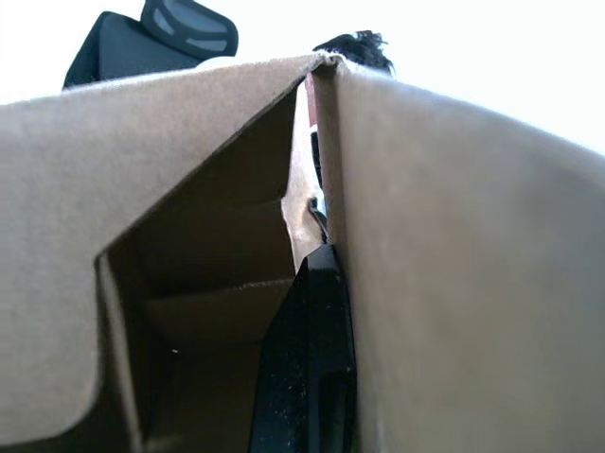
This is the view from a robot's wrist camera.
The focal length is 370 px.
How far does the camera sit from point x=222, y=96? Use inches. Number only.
2.1
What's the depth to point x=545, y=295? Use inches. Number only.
1.5
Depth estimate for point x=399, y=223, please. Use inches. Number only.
2.3
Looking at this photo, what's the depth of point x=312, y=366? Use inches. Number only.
2.4
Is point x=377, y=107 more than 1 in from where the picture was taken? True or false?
True
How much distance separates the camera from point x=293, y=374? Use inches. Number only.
2.4
